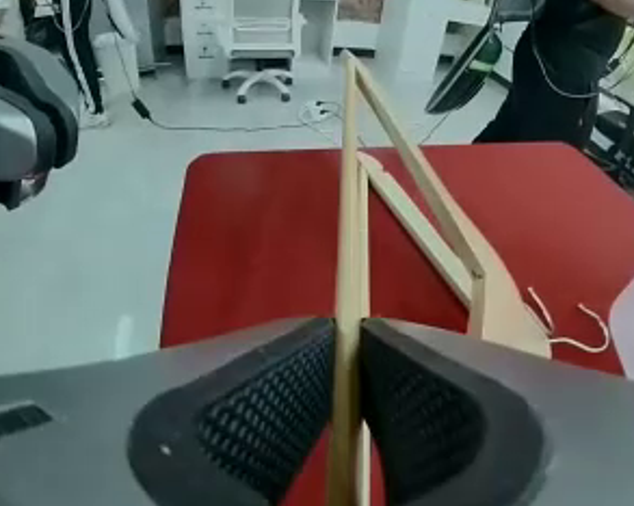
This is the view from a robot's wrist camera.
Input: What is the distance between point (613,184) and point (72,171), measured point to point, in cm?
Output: 216.9 centimetres
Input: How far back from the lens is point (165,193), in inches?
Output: 60.4 inches
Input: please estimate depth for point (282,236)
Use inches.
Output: 11.7 inches
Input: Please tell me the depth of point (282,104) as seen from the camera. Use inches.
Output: 83.6 inches
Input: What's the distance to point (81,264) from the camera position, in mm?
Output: 1259 millimetres
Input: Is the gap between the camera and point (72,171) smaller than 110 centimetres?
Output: No
